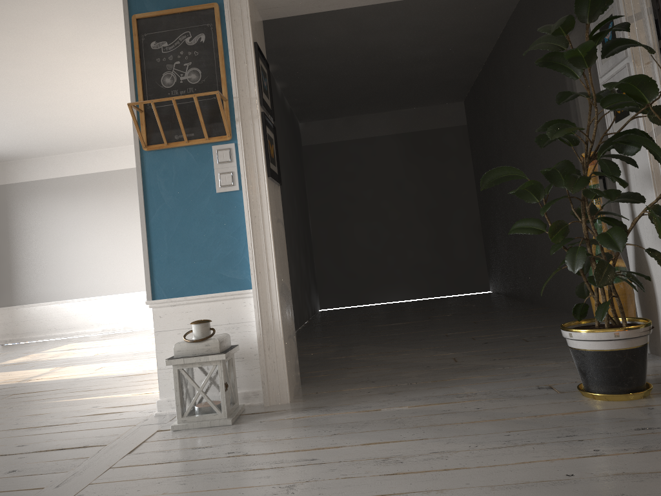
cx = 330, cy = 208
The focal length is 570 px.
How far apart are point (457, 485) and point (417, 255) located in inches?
288

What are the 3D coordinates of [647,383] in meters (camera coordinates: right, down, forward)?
(1.34, 0.74, 2.42)

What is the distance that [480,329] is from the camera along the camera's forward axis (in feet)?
15.6

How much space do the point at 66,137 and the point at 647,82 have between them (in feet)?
26.8

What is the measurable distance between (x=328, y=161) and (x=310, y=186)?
496 mm

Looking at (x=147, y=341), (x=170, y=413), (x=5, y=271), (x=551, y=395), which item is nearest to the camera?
(x=551, y=395)

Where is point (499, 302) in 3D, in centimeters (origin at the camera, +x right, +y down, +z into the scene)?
(203, 113, 687)

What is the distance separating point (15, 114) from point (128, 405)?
17.5ft

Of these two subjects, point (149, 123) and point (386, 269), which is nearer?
point (149, 123)

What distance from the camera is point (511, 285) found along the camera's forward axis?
7.28 m

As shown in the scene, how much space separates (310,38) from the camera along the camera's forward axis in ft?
19.2

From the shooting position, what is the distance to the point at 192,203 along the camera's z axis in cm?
308

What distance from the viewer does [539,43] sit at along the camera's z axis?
8.98ft

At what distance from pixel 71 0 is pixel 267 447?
156 inches

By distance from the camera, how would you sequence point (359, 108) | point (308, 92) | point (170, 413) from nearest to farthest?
point (170, 413)
point (308, 92)
point (359, 108)

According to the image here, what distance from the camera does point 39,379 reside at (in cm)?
482

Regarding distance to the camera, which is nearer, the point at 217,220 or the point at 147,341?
the point at 217,220

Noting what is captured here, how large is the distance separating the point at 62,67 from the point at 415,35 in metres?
3.70

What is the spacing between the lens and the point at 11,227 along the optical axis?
946 cm

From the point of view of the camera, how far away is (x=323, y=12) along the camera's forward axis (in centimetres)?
530

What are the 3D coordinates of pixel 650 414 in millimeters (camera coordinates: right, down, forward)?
(1177, 756, 2097)

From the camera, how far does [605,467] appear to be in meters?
1.66
